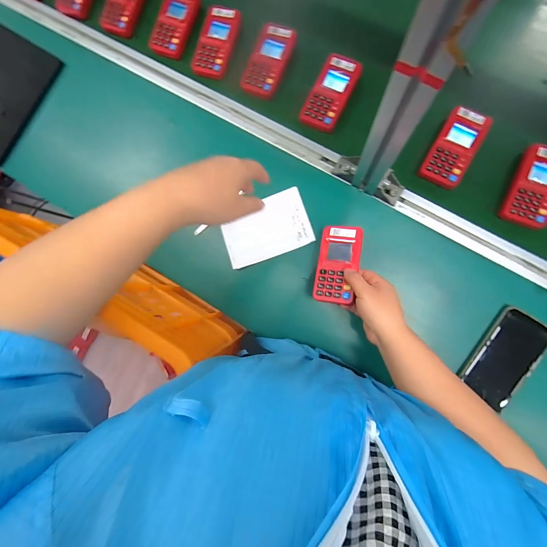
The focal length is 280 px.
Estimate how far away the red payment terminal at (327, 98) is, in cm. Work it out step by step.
Opposite edges: (349, 58), (314, 128)
Real span ≈ 13.5 cm
Span in pixels = √((349 − 314)² + (128 − 58)²) = 78 px
Depth = focal length × real span ÷ span in pixels = 280 × 13.5 ÷ 78 = 48.5 cm
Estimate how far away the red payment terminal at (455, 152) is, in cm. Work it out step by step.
Opposite edges: (475, 111), (434, 184)
Real span ≈ 13.4 cm
Span in pixels = √((475 − 434)² + (184 − 111)²) = 84 px
Depth = focal length × real span ÷ span in pixels = 280 × 13.4 ÷ 84 = 44.7 cm
